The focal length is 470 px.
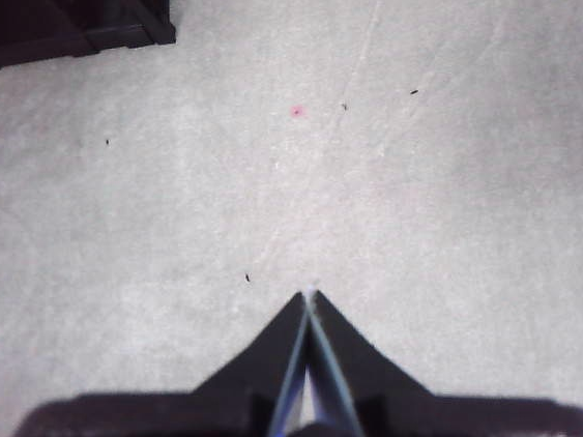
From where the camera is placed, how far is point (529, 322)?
0.31 metres

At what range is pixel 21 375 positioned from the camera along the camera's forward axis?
37.8 cm

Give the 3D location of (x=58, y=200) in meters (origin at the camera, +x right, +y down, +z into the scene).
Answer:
(-0.192, -0.015, 0.396)

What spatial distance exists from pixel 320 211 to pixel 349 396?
0.903ft

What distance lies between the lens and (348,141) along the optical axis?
0.35m

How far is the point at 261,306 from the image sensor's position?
349mm

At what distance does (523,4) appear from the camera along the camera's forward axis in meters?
0.34

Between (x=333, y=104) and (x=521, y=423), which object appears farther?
(x=333, y=104)

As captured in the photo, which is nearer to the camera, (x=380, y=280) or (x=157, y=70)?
(x=380, y=280)

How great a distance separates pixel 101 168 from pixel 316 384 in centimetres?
33.5

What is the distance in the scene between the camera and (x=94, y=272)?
37.9 centimetres

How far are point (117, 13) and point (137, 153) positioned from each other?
0.12 meters

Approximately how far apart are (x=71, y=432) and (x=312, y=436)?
0.04 m

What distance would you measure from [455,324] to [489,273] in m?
0.04

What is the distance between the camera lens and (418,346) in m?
0.32

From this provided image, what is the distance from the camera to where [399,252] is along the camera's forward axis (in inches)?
13.17

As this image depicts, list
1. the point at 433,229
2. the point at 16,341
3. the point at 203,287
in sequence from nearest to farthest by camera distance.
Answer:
the point at 433,229 → the point at 203,287 → the point at 16,341

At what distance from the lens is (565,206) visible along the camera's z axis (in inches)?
12.42

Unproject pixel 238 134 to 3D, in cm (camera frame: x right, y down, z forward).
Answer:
(-4.2, -6.7, 37.3)

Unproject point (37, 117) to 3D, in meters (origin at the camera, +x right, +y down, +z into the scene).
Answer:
(-0.218, -0.087, 0.413)

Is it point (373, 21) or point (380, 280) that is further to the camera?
point (373, 21)

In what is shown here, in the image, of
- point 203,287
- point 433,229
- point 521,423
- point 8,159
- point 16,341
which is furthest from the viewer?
point 8,159

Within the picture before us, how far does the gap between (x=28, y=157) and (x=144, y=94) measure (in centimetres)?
11.4
